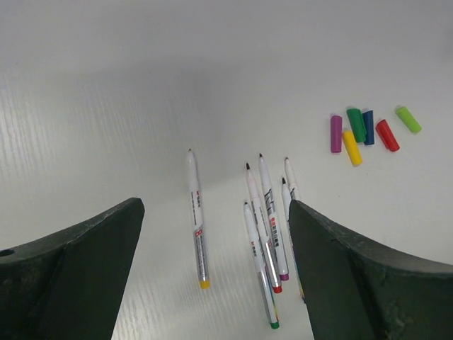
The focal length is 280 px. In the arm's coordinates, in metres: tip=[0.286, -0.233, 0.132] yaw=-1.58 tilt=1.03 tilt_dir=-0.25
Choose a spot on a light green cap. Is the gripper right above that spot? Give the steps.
Light green cap: at (401, 111)
Where the gripper would land: (183, 205)
Offset right in the image ≈ 0.277 m
Offset up in the image ≈ 0.119 m
Image right, in the arm's axes = (cos(yaw), sin(yaw)) = (cos(-1.58), sin(-1.58)) = (-0.009, -1.000)
Image up, in the arm's axes = (-sin(yaw), cos(yaw)) = (1.000, -0.009)
Move = offset right · image right + offset up · image up = 0.277 · (-0.009, -1.000) + 0.119 · (1.000, -0.009) = (0.117, -0.278) m
Goal = tip + move = (0.286, -0.233) + (0.117, -0.278) = (0.403, -0.511) m
Distance to move = √(0.117² + (-0.278)²) = 0.302 m
Lined up (within 0.02 m)? 0.302 ≥ 0.02, so no
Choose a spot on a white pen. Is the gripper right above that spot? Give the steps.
White pen: at (276, 230)
Where the gripper would land: (183, 205)
Offset right in the image ≈ 0.094 m
Offset up in the image ≈ -0.025 m
Image right, in the arm's axes = (cos(yaw), sin(yaw)) = (cos(-1.58), sin(-1.58)) = (-0.009, -1.000)
Image up, in the arm's axes = (-sin(yaw), cos(yaw)) = (1.000, -0.009)
Move = offset right · image right + offset up · image up = 0.094 · (-0.009, -1.000) + (-0.025) · (1.000, -0.009) = (-0.026, -0.094) m
Goal = tip + move = (0.286, -0.233) + (-0.026, -0.094) = (0.260, -0.327) m
Distance to move = √((-0.026)² + (-0.094)²) = 0.098 m
Lined up (within 0.02 m)? 0.098 ≥ 0.02, so no
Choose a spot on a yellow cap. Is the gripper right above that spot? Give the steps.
Yellow cap: at (348, 136)
Where the gripper would land: (183, 205)
Offset right in the image ≈ 0.190 m
Offset up in the image ≈ 0.079 m
Image right, in the arm's axes = (cos(yaw), sin(yaw)) = (cos(-1.58), sin(-1.58)) = (-0.009, -1.000)
Image up, in the arm's axes = (-sin(yaw), cos(yaw)) = (1.000, -0.009)
Move = offset right · image right + offset up · image up = 0.190 · (-0.009, -1.000) + 0.079 · (1.000, -0.009) = (0.077, -0.191) m
Goal = tip + move = (0.286, -0.233) + (0.077, -0.191) = (0.363, -0.424) m
Distance to move = √(0.077² + (-0.191)²) = 0.206 m
Lined up (within 0.02 m)? 0.206 ≥ 0.02, so no
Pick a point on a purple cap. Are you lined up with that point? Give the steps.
Purple cap: at (335, 120)
Where the gripper would land: (183, 205)
Offset right in the image ≈ 0.171 m
Offset up in the image ≈ 0.097 m
Image right, in the arm's axes = (cos(yaw), sin(yaw)) = (cos(-1.58), sin(-1.58)) = (-0.009, -1.000)
Image up, in the arm's axes = (-sin(yaw), cos(yaw)) = (1.000, -0.009)
Move = offset right · image right + offset up · image up = 0.171 · (-0.009, -1.000) + 0.097 · (1.000, -0.009) = (0.095, -0.172) m
Goal = tip + move = (0.286, -0.233) + (0.095, -0.172) = (0.381, -0.405) m
Distance to move = √(0.095² + (-0.172)²) = 0.196 m
Lined up (within 0.02 m)? 0.196 ≥ 0.02, so no
